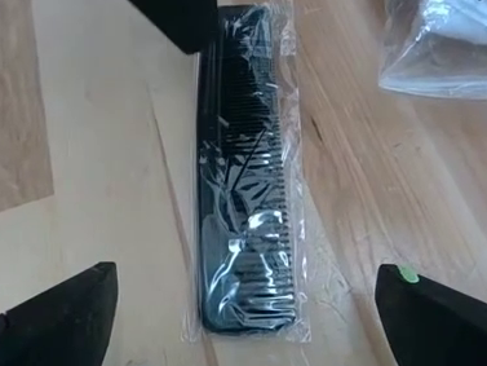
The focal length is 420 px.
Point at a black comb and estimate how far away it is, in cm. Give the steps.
Position in the image: (247, 264)
Edge pixels: (197, 172), (282, 167)
Size in the image = √((282 - 197)² + (172 - 167)²) = 85 px
Real size ≈ 2.9 cm
Depth = focal length · real size / size in the image = 420 · 2.9 / 85 = 14.3 cm
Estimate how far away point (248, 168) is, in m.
0.144
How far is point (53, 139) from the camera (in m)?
0.164
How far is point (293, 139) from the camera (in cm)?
14.6
